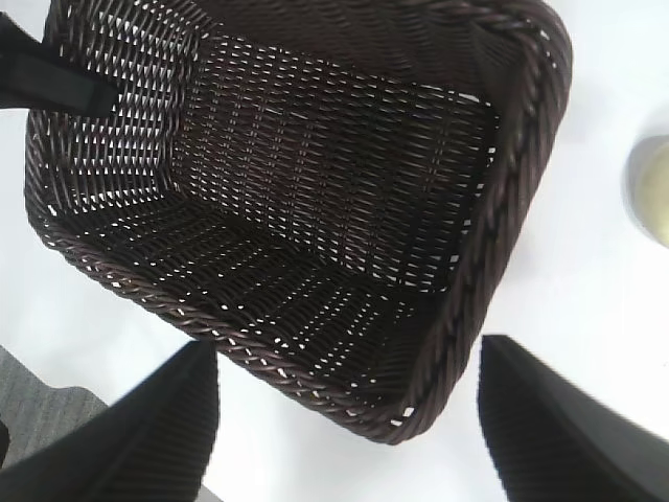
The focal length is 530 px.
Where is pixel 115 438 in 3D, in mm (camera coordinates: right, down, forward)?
(-33, 29, 79)

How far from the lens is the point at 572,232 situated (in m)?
0.286

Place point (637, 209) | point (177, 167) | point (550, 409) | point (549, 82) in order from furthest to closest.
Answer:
point (177, 167) > point (637, 209) > point (549, 82) > point (550, 409)

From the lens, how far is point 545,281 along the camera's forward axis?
0.289 metres

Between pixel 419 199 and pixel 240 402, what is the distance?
0.576 ft

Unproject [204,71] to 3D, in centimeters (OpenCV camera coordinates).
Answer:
(-9.4, -11.8, 38.0)

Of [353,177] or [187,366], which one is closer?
[187,366]

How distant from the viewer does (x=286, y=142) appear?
348 millimetres

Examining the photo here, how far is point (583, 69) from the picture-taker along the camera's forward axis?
0.971ft

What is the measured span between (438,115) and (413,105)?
0.056 feet

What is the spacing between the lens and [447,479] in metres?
0.300

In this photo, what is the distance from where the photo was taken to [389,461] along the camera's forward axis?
0.312 m

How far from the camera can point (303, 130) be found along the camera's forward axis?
0.345 metres

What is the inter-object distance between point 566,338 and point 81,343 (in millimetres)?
349

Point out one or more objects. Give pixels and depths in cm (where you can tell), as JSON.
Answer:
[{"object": "basket", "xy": [502, 209]}, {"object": "pastry", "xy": [650, 188], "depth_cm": 25.6}]

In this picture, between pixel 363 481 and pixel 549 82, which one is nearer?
pixel 549 82

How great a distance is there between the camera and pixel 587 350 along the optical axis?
0.277 m

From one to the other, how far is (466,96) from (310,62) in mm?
106
